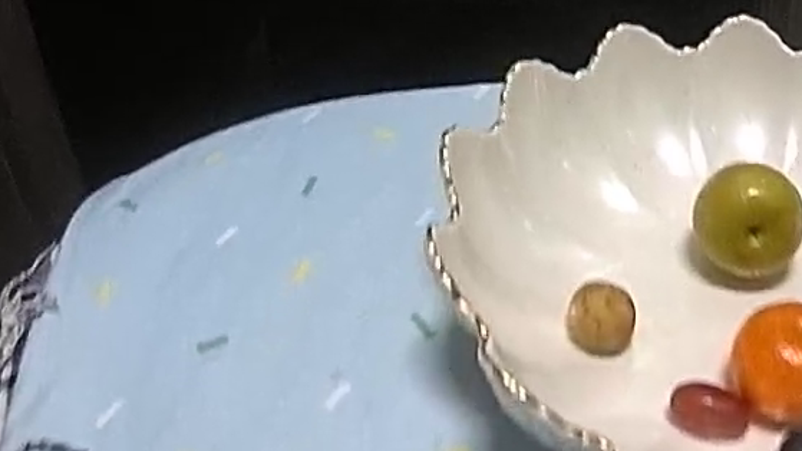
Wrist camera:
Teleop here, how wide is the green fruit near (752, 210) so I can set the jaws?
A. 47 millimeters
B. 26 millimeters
A
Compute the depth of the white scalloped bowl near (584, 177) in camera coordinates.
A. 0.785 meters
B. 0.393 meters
B
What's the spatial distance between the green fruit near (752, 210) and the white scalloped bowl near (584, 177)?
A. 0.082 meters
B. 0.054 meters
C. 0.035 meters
A
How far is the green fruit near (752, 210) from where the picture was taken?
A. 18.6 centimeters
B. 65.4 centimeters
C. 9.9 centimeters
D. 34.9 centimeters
D
